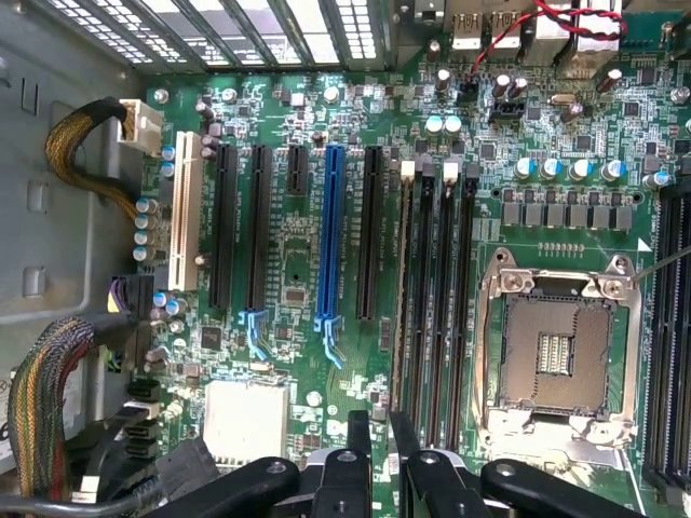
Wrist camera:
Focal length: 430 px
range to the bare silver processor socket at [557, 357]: 8.4 in
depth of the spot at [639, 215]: 8.1 in
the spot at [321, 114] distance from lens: 9.1 in
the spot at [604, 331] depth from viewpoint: 8.2 in
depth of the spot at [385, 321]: 8.9 in
